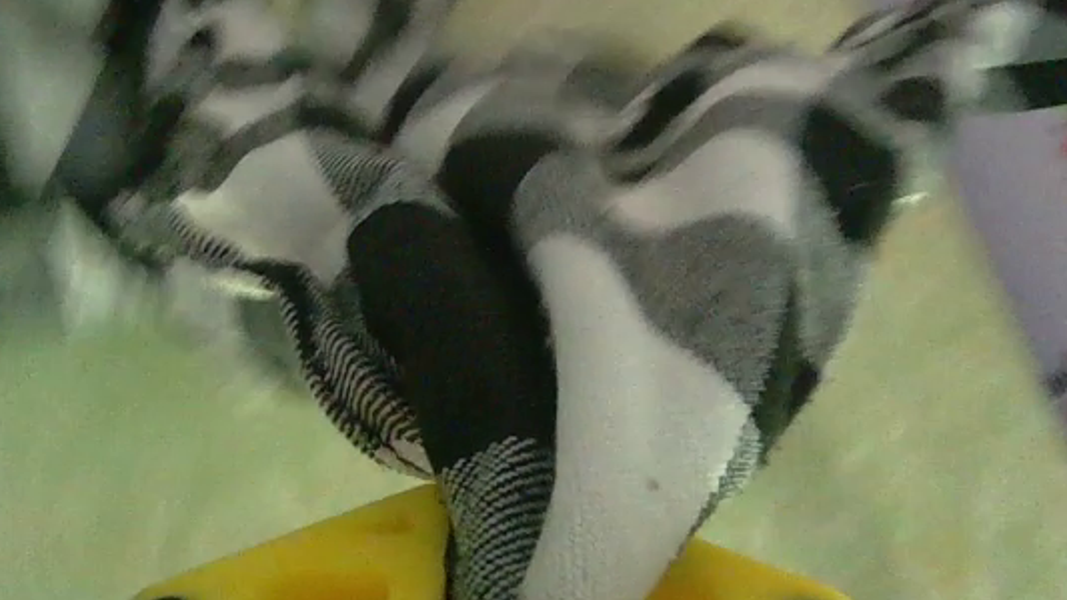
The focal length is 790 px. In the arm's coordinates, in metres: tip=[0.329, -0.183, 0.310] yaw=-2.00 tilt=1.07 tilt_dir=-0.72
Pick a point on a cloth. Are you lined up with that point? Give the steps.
Cloth: at (561, 269)
Going straight down, the gripper lands at: (487, 473)
Error right in the picture: about -0.005 m (measured parallel to the ground, though from here the point appears right of the landing spot)
Error up in the picture: about 0.015 m
Picture right, in the arm's axes = (cos(yaw), sin(yaw)) = (cos(-2.00), sin(-2.00)) = (-0.416, -0.909)
Picture up, in the arm's axes = (-sin(yaw), cos(yaw)) = (0.909, -0.416)
Move = error right * picture right + error up * picture up = -0.005 * (-0.416, -0.909) + 0.015 * (0.909, -0.416) = (0.016, -0.002) m
Target = tip + move = (0.329, -0.183) + (0.016, -0.002) = (0.345, -0.185) m
Distance to move = sqrt(0.016^2 + (-0.002)^2) = 0.016 m
Lined up (within 0.02 m)? 0.016 < 0.02, so yes
